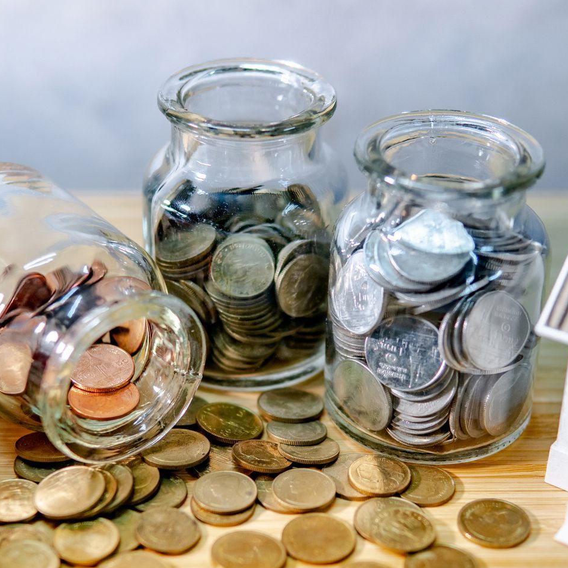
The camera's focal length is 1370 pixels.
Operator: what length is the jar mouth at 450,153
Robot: 4.8 centimetres.
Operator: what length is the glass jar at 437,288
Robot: 8.5 centimetres.
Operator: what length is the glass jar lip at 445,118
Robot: 4.6 centimetres.
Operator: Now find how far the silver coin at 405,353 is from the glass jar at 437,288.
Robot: 1.9 centimetres.
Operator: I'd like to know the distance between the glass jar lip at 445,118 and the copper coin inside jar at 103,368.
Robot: 11.0 centimetres.
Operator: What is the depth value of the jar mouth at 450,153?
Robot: 35.6 centimetres.
